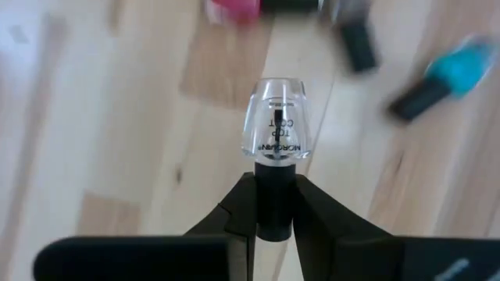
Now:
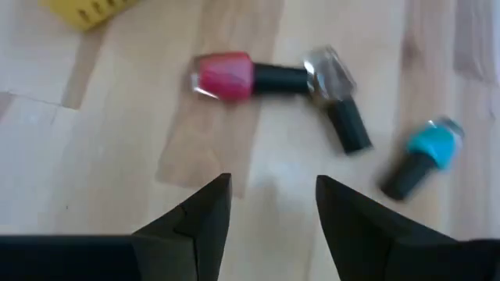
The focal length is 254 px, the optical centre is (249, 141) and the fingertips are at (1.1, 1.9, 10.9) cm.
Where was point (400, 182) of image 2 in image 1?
[408, 105]
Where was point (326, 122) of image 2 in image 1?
[339, 42]
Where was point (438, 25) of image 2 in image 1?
out of view
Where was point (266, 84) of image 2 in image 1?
[277, 2]
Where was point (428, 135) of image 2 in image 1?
[454, 59]
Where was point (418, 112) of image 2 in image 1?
[455, 31]
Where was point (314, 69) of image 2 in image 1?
out of view
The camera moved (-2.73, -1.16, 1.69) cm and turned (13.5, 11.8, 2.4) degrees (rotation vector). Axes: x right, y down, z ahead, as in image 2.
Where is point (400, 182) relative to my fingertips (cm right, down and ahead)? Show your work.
Match in image 1: (408, 105)
Lens distortion: small
Corrected for the turn = (408, 105) rotated by (-13.5, -11.8, -2.4) degrees = (341, 161)
Parallax in x = 341 - 400 = -59 px
Pixels from centre = 341 - 249 = 92 px
Depth = (focal length · move right - pixels from centre · move ahead) / parallax = (254 · (-2.73) - 92 · 1.69) / (-59) = (-693.42 - 155.48) / (-59) = -848.9 / (-59) = 14.4 cm
Right of the camera = (x - centre x) · depth / focal length = (400 - 249) · 14.4 / 254 = 8.6 cm
Down from the camera = (y - centre y) · depth / focal length = (182 - 141) · 14.4 / 254 = 2.3 cm
Offset = (right, down, depth) - fingertips = (8.6, 2.3, 14.4) - (1.1, 1.9, 10.9) = (7.5, 0.4, 3.5) cm
Between the fingers? no
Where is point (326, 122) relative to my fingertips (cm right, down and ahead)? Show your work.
Match in image 1: (339, 42)
Lens distortion: small
Corrected for the turn = (339, 42) rotated by (-13.5, -11.8, -2.4) degrees = (277, 107)
Parallax in x = 277 - 326 = -49 px
Pixels from centre = 277 - 249 = 28 px
Depth = (focal length · move right - pixels from centre · move ahead) / parallax = (254 · (-2.73) - 28 · 1.69) / (-49) = (-693.42 - 47.32) / (-49) = -740.74 / (-49) = 15.1 cm
Right of the camera = (x - centre x) · depth / focal length = (326 - 249) · 15.1 / 254 = 4.6 cm
Down from the camera = (y - centre y) · depth / focal length = (122 - 141) · 15.1 / 254 = -1.1 cm
Offset = (right, down, depth) - fingertips = (4.6, -1.1, 15.1) - (1.1, 1.9, 10.9) = (3.5, -3.0, 4.2) cm
Between the fingers? no
